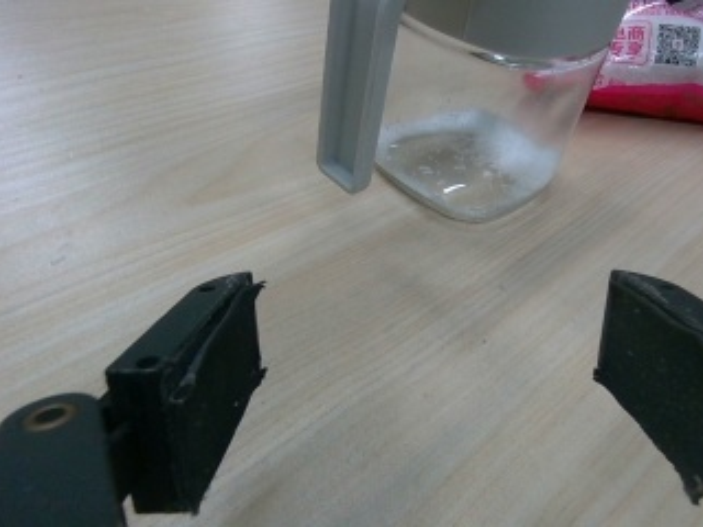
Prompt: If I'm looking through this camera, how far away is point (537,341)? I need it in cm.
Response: 15.1 cm

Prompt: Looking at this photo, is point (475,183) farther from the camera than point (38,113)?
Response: No

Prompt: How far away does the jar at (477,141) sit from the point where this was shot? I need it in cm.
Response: 16.7 cm

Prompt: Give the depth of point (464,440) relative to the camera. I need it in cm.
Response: 12.7 cm

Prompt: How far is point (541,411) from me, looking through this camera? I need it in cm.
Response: 13.3 cm

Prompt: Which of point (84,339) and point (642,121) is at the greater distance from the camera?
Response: Point (642,121)

